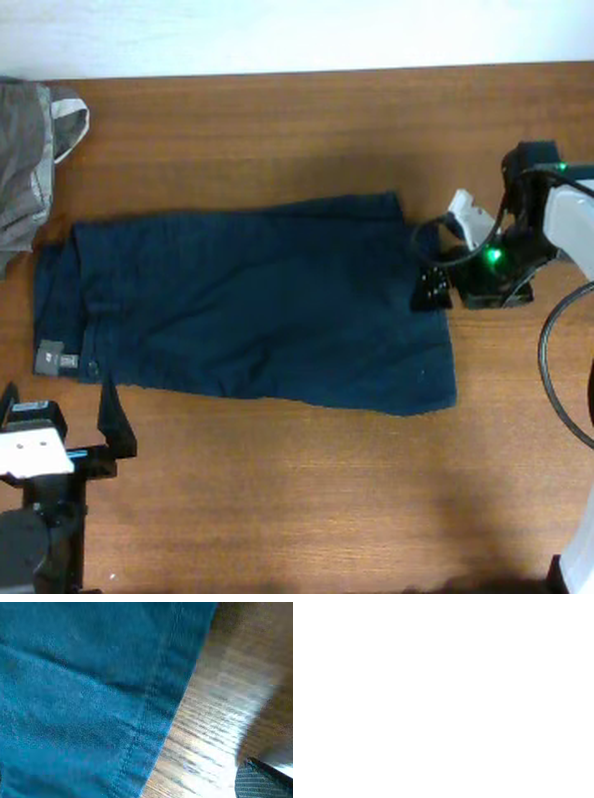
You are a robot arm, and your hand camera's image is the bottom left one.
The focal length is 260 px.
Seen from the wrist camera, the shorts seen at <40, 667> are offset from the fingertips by 1.5in left.
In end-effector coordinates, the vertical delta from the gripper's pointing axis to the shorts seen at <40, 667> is 0.8in up.
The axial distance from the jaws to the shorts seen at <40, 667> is 1.8in.
